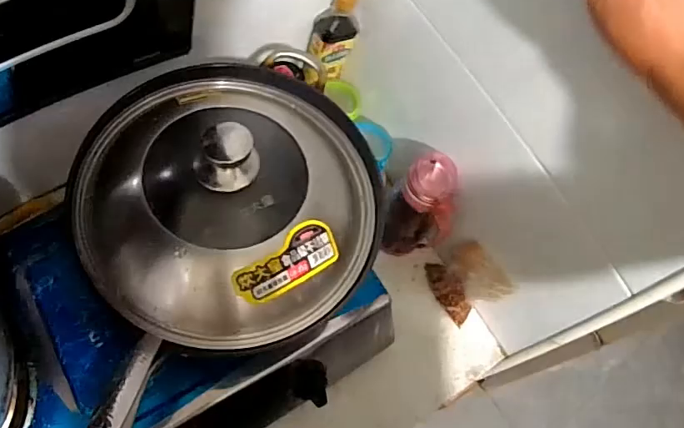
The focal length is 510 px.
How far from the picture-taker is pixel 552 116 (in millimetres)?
515

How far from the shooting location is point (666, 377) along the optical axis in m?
1.54

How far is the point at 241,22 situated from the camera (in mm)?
684

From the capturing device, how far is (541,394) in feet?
4.86

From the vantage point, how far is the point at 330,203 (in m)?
0.53
